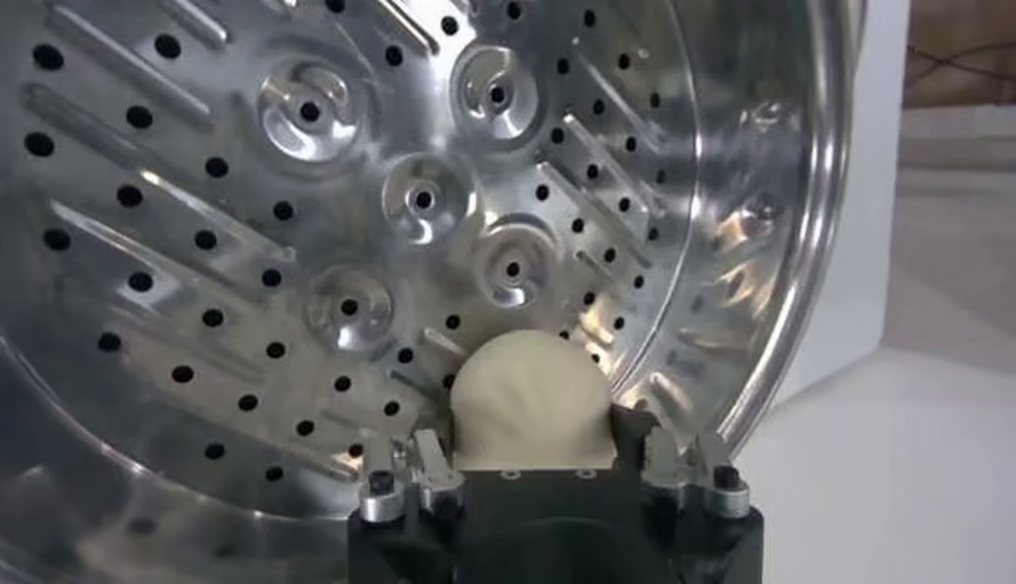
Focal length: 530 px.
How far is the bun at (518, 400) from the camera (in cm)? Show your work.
True size ~ 7.3 cm
Opposite edges: (451, 400), (610, 400)
Size in pixels = 610 - 451 = 159 px
Distance = focal length * true size / size in pixels = 530 * 7.3 / 159 = 24.3 cm
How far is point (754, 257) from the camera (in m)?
0.236
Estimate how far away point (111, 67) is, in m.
0.156
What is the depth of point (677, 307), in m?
0.269
